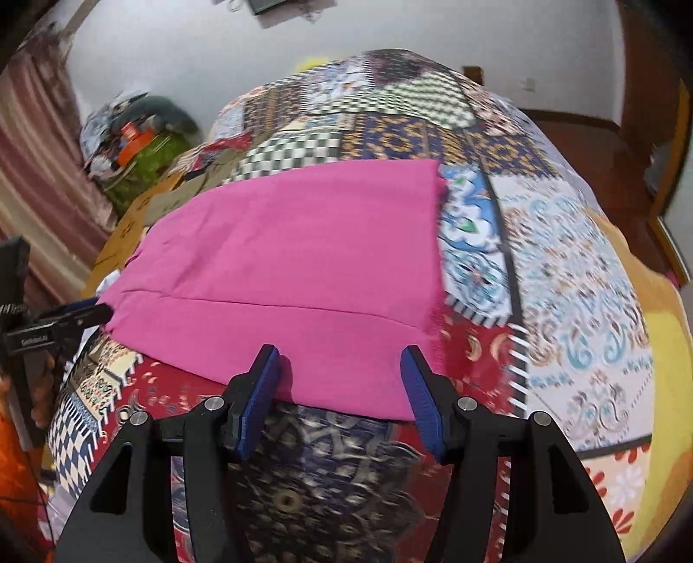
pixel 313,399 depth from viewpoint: 107 millimeters.
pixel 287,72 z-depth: 1121 millimeters.
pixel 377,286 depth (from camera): 145 millimeters.
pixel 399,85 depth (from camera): 424 millimeters.
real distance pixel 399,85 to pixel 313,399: 575 millimeters.
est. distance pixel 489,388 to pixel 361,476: 95 millimeters.
